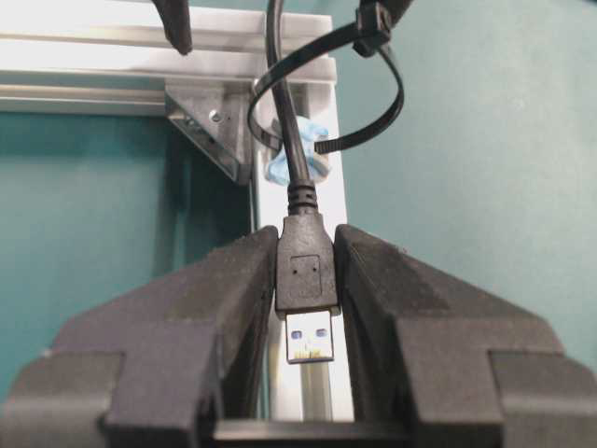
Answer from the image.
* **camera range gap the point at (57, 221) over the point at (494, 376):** 13.8 cm
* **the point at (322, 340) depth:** 13.1 cm
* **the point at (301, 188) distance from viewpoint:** 14.9 cm
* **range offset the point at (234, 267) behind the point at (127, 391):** 4.5 cm
